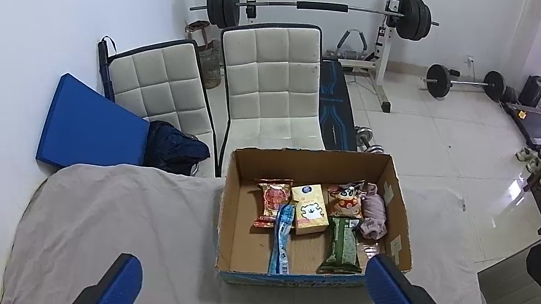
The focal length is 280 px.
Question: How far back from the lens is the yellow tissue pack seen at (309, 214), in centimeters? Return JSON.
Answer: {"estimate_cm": 53.8}

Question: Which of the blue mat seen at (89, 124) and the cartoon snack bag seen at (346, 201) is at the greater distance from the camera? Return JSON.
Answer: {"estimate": "blue mat"}

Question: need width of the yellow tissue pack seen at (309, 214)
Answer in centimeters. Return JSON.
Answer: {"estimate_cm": 6.1}

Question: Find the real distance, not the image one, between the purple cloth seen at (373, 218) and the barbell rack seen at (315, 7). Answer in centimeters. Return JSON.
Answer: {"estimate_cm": 156.0}

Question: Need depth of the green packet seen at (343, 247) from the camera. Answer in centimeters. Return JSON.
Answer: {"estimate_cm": 49.0}

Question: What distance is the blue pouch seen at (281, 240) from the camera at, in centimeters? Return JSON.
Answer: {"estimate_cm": 52.5}

